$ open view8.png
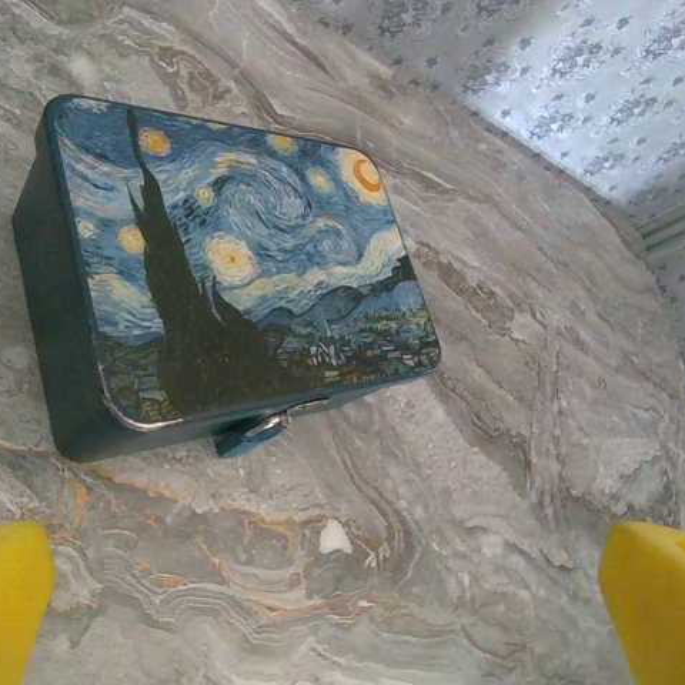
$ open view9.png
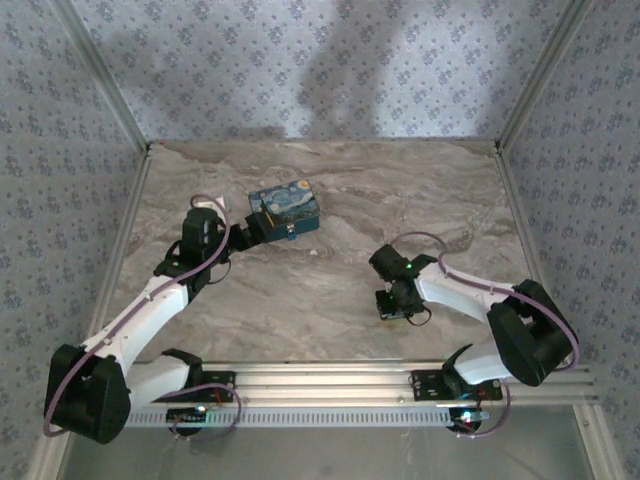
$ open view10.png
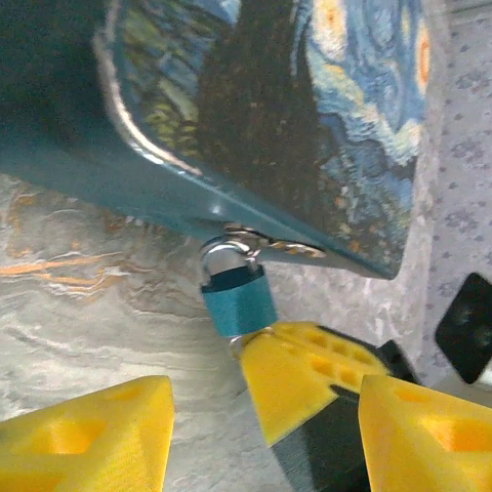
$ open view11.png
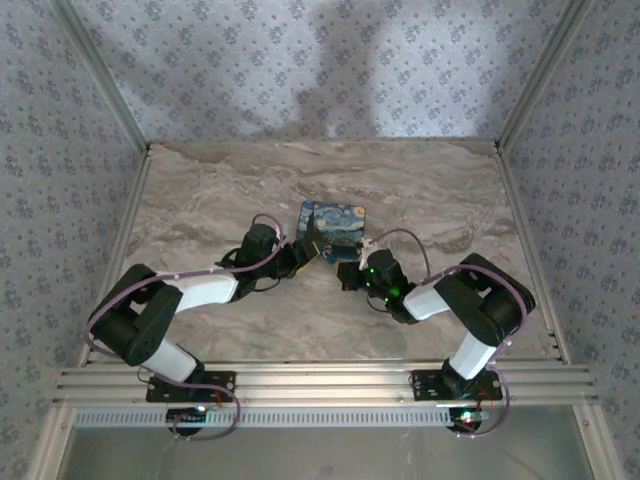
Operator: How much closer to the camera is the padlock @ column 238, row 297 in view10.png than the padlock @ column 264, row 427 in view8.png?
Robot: 11.5 cm
